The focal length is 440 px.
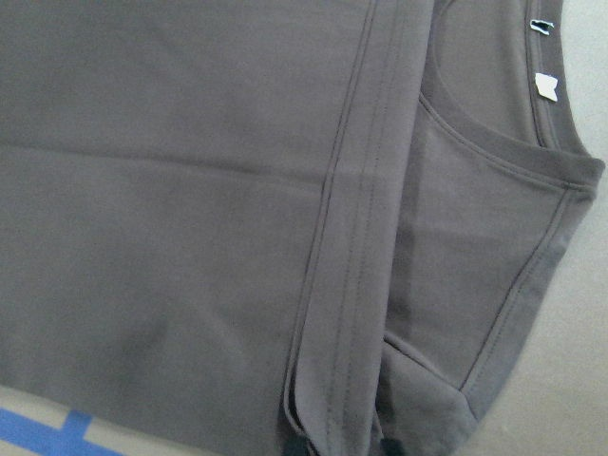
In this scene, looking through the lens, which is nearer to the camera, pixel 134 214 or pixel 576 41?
pixel 134 214

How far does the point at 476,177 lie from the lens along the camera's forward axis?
235 millimetres

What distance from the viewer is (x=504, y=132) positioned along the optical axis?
24.8 cm

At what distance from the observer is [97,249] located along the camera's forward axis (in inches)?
8.25

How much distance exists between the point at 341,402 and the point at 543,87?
219mm

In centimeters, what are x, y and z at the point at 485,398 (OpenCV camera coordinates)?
(7.6, 7.2, 18.4)

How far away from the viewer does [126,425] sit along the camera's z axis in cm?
17.6

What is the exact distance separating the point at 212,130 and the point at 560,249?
191 millimetres

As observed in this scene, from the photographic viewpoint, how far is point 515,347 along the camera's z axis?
194mm

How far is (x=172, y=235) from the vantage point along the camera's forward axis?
0.704 feet

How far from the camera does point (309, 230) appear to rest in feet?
0.714

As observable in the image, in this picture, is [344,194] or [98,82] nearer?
[344,194]

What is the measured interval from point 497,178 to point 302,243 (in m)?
0.111

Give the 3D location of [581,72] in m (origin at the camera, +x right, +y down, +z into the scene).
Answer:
(0.173, -0.096, 0.274)

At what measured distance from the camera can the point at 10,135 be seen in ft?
0.785

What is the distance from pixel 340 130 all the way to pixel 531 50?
0.462 feet

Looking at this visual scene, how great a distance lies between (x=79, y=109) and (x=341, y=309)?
185mm

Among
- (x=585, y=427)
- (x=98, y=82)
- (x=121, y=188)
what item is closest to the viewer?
(x=585, y=427)

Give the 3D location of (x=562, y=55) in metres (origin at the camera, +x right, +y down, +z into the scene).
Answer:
(0.164, -0.109, 0.279)

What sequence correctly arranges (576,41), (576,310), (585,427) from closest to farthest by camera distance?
(585,427) → (576,310) → (576,41)

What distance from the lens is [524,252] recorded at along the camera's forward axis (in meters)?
0.215

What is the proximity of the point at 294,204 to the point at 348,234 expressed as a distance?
31 millimetres

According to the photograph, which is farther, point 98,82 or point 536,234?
point 98,82
